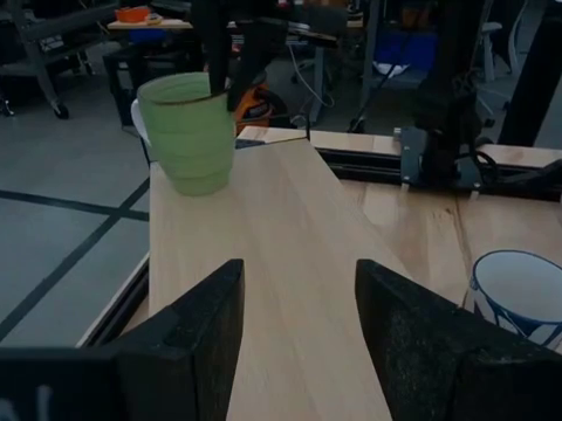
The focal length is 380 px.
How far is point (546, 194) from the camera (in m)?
0.581
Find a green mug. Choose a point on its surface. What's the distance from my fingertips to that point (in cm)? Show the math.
Where the fingertips would meet: pixel (307, 280), depth ≈ 11.0 cm
Green mug: pixel (184, 123), depth ≈ 32.8 cm
Forward = object depth - fingertip depth = 32.8 - 11.0 = 21.8 cm
Right of the fingertips ≈ -8.6 cm
Down from the fingertips ≈ -9.8 cm
Total distance = √(forward² + right² + down²) = √(21.8² + (-8.6)² + (-9.8)²) = 25.4 cm
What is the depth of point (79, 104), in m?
3.298
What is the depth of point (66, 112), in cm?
313.7
